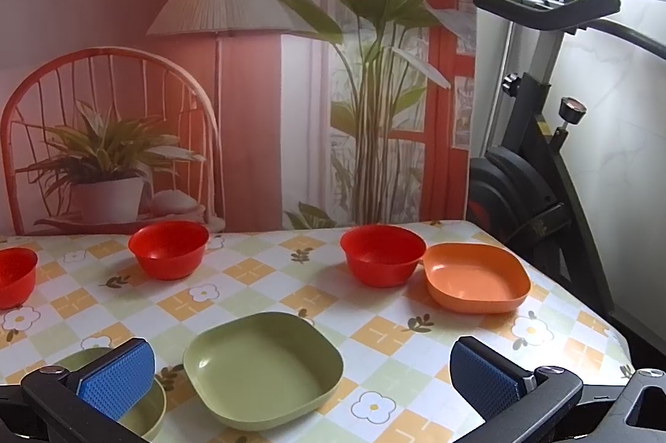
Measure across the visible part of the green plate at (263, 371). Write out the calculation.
True size: about 14.7 cm
Opposite edges: (198, 395), (330, 343)
Size in the image = sqrt((330 - 198)^2 + (395 - 343)^2) = 142 px
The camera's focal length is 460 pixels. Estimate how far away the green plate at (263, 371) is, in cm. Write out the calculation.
Depth = focal length * true size / size in the image = 460 * 14.7 / 142 = 47.6 cm
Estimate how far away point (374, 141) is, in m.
0.88
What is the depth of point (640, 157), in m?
0.85
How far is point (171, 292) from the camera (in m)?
0.61
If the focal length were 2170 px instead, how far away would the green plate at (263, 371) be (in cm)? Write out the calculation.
Depth = focal length * true size / size in the image = 2170 * 14.7 / 142 = 224.6 cm
